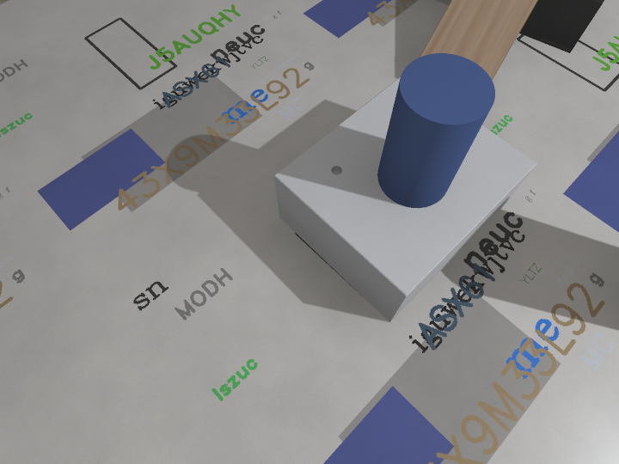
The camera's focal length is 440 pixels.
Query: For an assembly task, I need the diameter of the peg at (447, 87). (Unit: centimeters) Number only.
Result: 4.0
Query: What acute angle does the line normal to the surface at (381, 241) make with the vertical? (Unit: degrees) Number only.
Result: 0
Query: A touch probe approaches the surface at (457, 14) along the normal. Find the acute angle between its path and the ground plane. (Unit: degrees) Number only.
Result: 64
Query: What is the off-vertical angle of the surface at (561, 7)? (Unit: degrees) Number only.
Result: 0
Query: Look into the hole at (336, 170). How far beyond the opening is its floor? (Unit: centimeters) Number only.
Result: 0.5
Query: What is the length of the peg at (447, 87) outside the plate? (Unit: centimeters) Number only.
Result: 6.9
